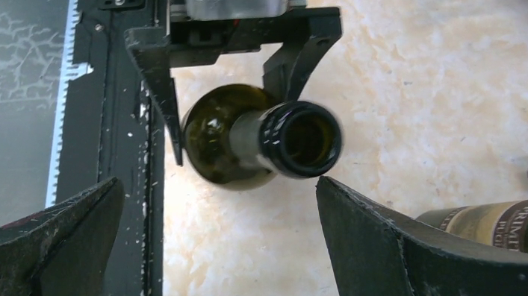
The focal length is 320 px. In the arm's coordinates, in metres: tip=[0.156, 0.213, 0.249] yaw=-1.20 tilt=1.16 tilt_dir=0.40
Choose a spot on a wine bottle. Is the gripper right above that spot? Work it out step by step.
Wine bottle: pixel (253, 137)
Spot straight below the gripper: (236, 215)
Offset right in the image ≈ 0.015 m
Offset up in the image ≈ 0.014 m
Image right, in the arm's axes = (cos(yaw), sin(yaw)) = (cos(-1.20), sin(-1.20)) = (0.362, -0.932)
Image up, in the arm's axes = (-sin(yaw), cos(yaw)) = (0.932, 0.362)
Move = offset right * image right + offset up * image up = 0.015 * (0.362, -0.932) + 0.014 * (0.932, 0.362) = (0.018, -0.009) m
Target = tip + move = (0.156, 0.213) + (0.018, -0.009) = (0.174, 0.204) m
Length of the move = sqrt(0.018^2 + (-0.009)^2) = 0.02012 m
Lined up (within 0.02 m)? 0.02012 >= 0.02, so no
